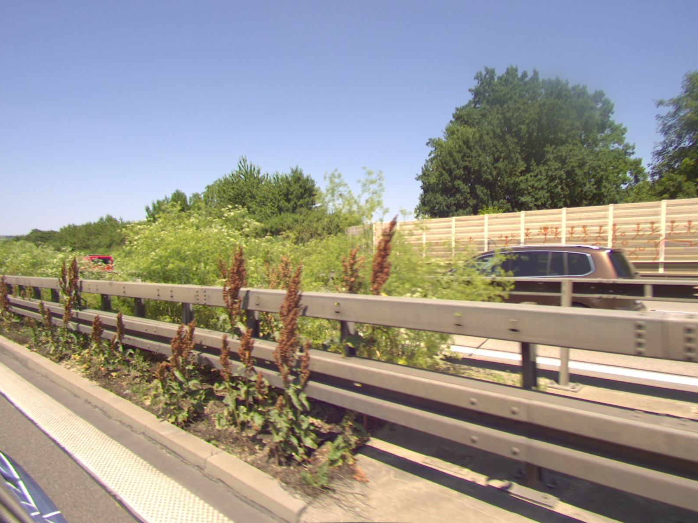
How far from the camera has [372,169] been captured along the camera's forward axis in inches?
162

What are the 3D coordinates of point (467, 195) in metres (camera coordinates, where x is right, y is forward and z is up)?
(10.19, 37.25, 5.55)

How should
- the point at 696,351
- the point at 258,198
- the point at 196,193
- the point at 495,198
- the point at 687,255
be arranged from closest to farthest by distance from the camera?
1. the point at 696,351
2. the point at 687,255
3. the point at 495,198
4. the point at 258,198
5. the point at 196,193

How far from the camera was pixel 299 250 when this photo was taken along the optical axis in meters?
5.14

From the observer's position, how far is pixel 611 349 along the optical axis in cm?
195

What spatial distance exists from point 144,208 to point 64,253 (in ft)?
210

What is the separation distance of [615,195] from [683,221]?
70.8 ft

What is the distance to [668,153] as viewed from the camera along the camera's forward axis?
86.2 ft

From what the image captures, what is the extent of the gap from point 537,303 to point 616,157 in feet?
152

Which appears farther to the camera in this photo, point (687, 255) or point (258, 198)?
point (258, 198)

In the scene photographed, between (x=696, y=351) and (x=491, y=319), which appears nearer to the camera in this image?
(x=696, y=351)

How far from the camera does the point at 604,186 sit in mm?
36873

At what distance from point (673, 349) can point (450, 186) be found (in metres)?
37.7

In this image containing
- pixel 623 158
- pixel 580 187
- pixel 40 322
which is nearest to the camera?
pixel 40 322

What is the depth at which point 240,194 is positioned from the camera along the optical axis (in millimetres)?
53957

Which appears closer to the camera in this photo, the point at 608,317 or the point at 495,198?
the point at 608,317

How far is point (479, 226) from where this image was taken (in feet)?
77.9

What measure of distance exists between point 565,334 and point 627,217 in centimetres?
2052

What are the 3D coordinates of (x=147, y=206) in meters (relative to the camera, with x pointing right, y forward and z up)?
(-33.03, 72.31, 8.75)

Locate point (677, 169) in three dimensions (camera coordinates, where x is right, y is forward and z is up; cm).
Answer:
(2016, 2612, 551)

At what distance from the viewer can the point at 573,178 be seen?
4141 centimetres

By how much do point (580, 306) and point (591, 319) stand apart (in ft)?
0.36

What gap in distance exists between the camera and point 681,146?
81.2ft
